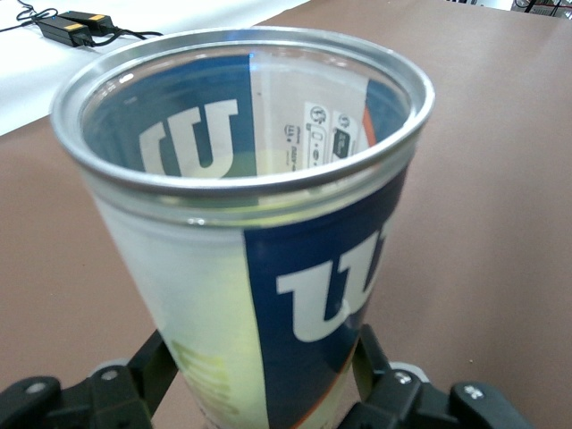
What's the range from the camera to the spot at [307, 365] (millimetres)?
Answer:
It's roughly 106 mm from the lens.
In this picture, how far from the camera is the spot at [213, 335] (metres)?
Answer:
Estimated at 0.094 m.
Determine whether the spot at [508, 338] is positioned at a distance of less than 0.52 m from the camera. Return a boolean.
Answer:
True
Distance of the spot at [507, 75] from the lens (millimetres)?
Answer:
Somewhere near 593 mm.
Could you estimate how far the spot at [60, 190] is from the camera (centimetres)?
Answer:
I'd estimate 36.0 cm.
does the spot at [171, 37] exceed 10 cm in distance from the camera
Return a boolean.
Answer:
True
